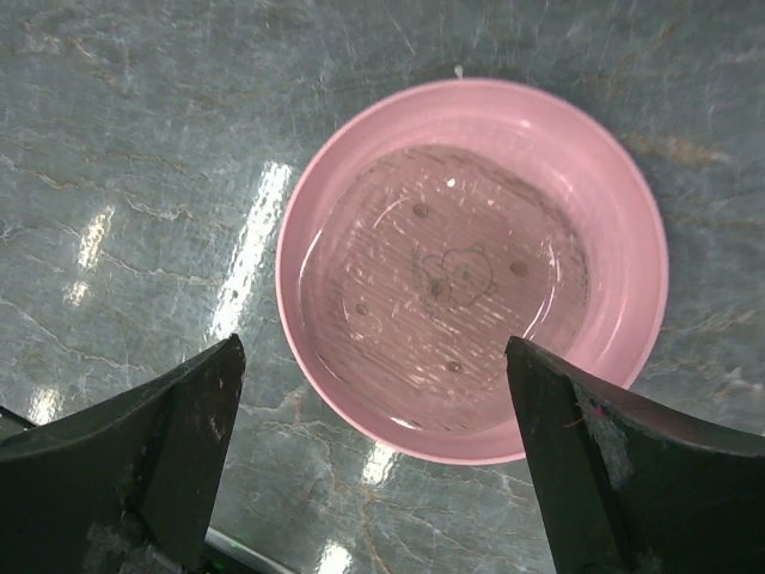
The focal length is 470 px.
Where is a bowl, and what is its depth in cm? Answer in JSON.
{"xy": [471, 214], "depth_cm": 25.6}
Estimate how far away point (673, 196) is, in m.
0.245
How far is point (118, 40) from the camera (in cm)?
28.8
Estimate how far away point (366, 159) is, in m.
0.251
